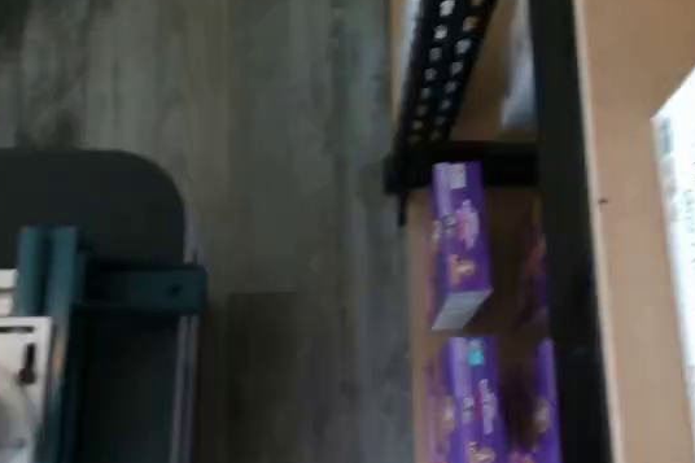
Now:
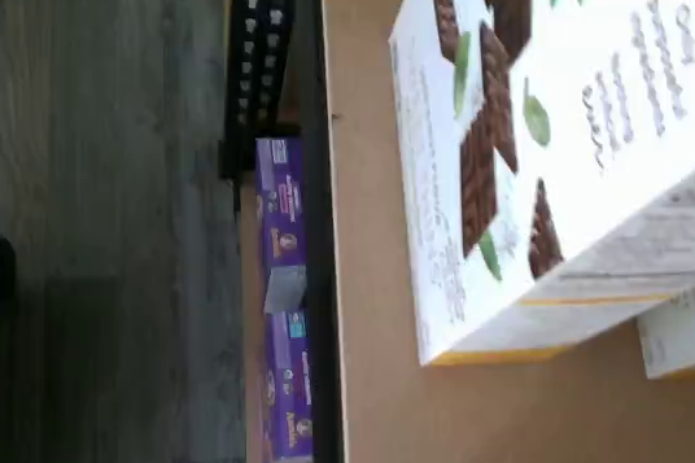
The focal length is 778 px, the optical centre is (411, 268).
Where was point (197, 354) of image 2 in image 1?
[365, 368]
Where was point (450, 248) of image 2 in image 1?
out of view
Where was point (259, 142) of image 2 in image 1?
[437, 167]
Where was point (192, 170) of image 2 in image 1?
[359, 187]
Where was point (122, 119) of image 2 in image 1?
[294, 138]
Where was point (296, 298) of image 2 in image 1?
[465, 318]
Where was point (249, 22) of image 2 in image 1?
[434, 51]
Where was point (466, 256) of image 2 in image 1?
out of view
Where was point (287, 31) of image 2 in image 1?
[471, 59]
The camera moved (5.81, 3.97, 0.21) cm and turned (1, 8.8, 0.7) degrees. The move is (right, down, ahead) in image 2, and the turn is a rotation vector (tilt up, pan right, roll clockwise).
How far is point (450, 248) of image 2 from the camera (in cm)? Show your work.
Same point in image 1: out of view, so can't triangulate
Depth by eye ≈ 25.3 cm
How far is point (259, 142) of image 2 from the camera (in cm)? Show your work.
Same point in image 1: (437, 167)
Lens distortion: small
Without the rotation = (437, 167) rotated by (-1, -8.8, -0.7) degrees = (316, 181)
Shift in x = 316 − 259 = 57 px
Pixels from centre = 316 − 411 = -95 px
Depth = (focal length × move right − pixels from centre × move ahead) ÷ shift = (778 × 5.81 − (-95) × 0.21) ÷ 57 = (4520.18 − (-19.95)) ÷ 57 = 4540.13 ÷ 57 = 79.7 cm
